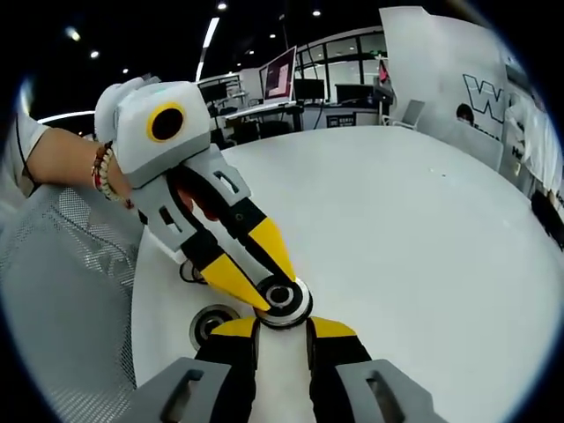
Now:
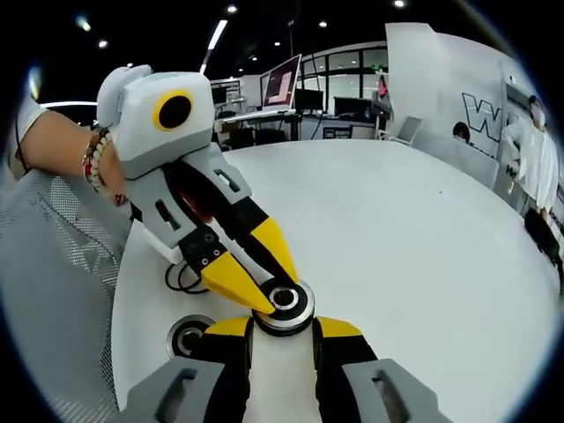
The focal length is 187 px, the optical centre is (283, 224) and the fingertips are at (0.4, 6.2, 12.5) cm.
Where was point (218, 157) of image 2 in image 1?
[218, 158]
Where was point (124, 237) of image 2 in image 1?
[138, 238]
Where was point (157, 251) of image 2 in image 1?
[164, 253]
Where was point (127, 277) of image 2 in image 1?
[144, 276]
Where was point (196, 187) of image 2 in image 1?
[198, 189]
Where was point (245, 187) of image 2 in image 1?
[244, 187]
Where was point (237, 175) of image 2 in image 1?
[236, 176]
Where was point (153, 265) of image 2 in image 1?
[167, 262]
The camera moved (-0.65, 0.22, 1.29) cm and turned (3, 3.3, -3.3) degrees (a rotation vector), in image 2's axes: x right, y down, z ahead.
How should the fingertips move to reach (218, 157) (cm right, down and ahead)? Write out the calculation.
Same point in image 1: (218, 158)
Lens distortion: small
With the camera's turn undone = (218, 158) rotated by (-3, -3.3, 3.3) degrees = (211, 164)
Shift in x = 211 - 218 = -7 px, too small to triangulate
Depth ≈ 13.3 cm
Right of the camera ≈ -5.1 cm
Down from the camera ≈ -5.2 cm
Offset = (right, down, depth) - fingertips = (-5.1, -5.2, 13.3) - (0.4, 6.2, 12.5) = (-5.5, -11.4, 0.8) cm
Is that point where the fingertips would close? no
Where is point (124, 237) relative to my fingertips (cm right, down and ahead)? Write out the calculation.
Same point in image 1: (138, 238)
Lens distortion: too large to triangulate
Depth ≈ 20.6 cm
Right of the camera ≈ -24.1 cm
Down from the camera ≈ 2.0 cm
Offset = (right, down, depth) - fingertips = (-24.1, 2.0, 20.6) - (0.4, 6.2, 12.5) = (-24.5, -4.2, 8.1) cm
Is that point where the fingertips would close? no
